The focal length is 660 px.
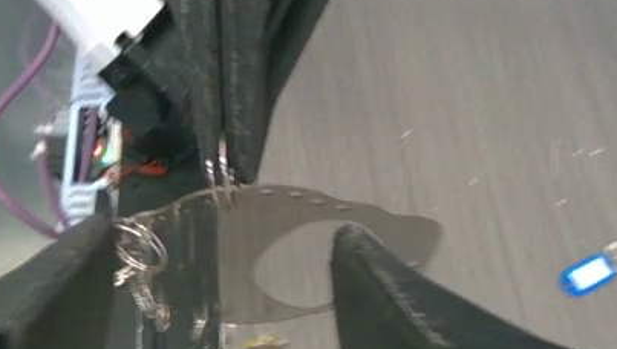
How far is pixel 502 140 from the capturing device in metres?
0.60

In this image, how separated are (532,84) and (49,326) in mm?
605

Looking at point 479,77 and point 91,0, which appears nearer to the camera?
point 91,0

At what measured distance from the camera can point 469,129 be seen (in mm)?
605

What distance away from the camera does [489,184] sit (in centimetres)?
57.9

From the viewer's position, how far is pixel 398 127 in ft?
1.96

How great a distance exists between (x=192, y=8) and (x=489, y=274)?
0.42 meters

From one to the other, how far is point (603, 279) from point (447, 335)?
1.666 feet

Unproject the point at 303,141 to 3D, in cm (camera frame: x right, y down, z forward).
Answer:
(-0.5, -2.9, 58.1)

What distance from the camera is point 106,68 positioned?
44.0 centimetres

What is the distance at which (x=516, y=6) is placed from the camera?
68.5 centimetres

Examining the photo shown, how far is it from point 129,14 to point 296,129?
0.655 feet

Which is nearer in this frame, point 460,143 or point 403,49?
point 460,143

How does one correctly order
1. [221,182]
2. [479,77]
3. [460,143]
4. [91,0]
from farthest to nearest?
[479,77], [460,143], [91,0], [221,182]

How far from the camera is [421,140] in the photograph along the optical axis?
0.59 metres

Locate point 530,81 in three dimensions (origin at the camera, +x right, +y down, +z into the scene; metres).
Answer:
(0.204, -0.086, 0.638)

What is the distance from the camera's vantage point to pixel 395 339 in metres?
0.09

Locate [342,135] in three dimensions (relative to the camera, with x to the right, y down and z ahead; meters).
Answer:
(0.028, -0.035, 0.588)

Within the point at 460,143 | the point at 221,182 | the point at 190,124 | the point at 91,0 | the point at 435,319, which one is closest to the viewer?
the point at 435,319

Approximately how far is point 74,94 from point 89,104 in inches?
0.79

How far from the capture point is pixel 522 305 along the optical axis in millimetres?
528

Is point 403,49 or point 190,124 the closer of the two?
point 190,124

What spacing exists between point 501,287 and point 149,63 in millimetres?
317
